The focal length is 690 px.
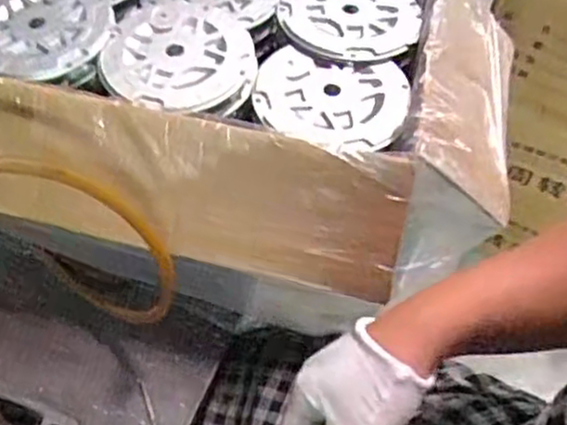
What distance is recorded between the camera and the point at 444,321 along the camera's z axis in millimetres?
458

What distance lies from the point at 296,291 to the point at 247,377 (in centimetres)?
14.1

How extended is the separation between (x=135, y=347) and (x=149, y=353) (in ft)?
0.052

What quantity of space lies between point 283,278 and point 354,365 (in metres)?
0.144

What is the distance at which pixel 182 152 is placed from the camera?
1.848 ft

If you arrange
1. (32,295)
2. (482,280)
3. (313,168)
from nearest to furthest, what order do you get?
(482,280)
(313,168)
(32,295)

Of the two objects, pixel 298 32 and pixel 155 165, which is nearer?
pixel 155 165

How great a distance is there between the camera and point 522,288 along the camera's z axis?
1.505ft

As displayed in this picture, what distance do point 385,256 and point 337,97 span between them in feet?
0.468

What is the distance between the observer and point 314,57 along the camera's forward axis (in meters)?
0.623

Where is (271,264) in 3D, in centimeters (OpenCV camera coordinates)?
(-1.1, 4.3, 58.3)

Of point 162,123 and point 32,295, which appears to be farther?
point 32,295

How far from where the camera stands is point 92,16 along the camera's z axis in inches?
24.54

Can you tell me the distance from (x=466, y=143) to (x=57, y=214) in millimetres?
357

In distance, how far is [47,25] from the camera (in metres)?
0.618

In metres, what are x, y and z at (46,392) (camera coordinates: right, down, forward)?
(-0.225, 0.171, 0.652)

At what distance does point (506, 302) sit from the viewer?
457 mm

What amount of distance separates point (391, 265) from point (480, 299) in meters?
0.119

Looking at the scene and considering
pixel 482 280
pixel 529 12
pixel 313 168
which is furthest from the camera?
pixel 529 12

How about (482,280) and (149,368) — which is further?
(149,368)

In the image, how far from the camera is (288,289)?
598mm

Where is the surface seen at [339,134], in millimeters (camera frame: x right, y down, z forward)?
(47, -67, 585)

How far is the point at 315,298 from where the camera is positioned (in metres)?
0.599
